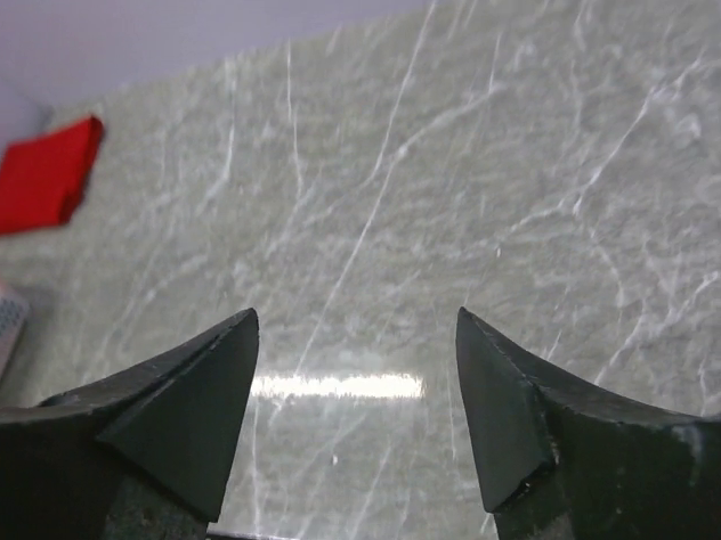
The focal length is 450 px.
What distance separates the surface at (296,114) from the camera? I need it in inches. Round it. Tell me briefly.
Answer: The surface at (296,114) appears at a camera distance of 26 in.
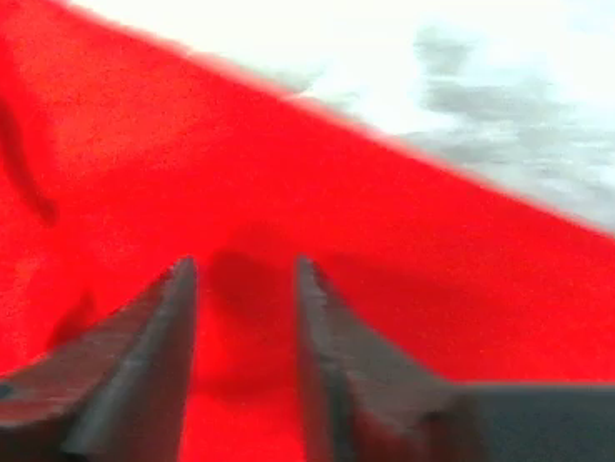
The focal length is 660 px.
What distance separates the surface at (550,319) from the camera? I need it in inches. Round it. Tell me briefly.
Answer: The surface at (550,319) appears at a camera distance of 7 in.
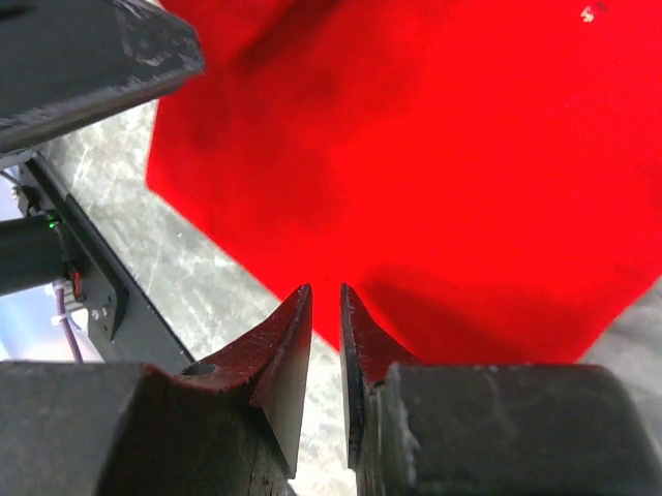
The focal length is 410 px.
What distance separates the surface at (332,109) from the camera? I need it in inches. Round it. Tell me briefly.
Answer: The surface at (332,109) appears at a camera distance of 6 in.
